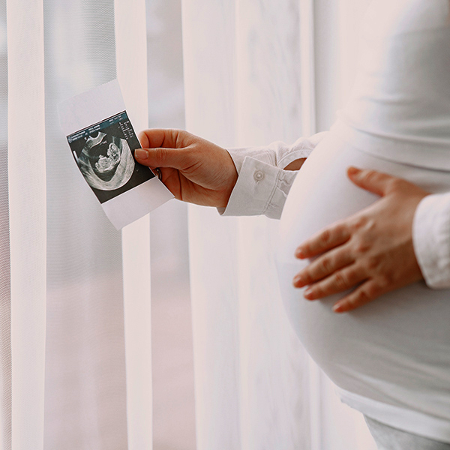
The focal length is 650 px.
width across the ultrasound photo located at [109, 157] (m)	0.091
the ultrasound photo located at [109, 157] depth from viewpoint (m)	0.921
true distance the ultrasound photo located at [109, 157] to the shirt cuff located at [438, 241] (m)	0.502
